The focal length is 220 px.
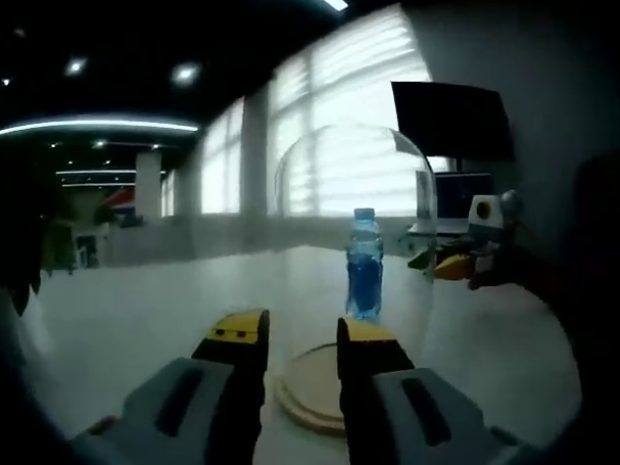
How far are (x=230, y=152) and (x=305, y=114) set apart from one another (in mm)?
1539

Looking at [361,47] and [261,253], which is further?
[361,47]

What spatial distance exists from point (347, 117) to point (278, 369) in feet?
5.636

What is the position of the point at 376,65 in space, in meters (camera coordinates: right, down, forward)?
(0.528, -1.300, 1.264)

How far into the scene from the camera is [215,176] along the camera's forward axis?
10.555ft

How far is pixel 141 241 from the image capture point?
0.736 metres

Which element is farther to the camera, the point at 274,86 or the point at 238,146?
the point at 238,146

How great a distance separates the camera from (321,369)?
0.757ft

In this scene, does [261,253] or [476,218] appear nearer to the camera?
[476,218]

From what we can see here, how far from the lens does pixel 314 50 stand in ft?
5.543

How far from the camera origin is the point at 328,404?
16.8cm

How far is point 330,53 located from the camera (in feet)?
5.098

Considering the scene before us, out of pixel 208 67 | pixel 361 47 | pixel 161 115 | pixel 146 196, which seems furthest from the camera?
pixel 146 196

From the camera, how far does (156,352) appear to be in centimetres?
23.3

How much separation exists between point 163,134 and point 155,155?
0.786 m

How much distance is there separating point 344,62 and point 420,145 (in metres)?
1.317

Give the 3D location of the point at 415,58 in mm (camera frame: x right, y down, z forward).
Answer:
(767, -1237, 1033)

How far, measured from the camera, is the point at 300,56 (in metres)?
1.825

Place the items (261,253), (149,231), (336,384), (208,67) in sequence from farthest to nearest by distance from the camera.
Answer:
(208,67) → (261,253) → (149,231) → (336,384)

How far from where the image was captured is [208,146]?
3.493 m

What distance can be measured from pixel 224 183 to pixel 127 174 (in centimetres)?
307.9

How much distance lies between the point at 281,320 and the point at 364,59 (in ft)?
6.299

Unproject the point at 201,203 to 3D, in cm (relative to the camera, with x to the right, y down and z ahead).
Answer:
(-200.3, -51.1, 361.5)
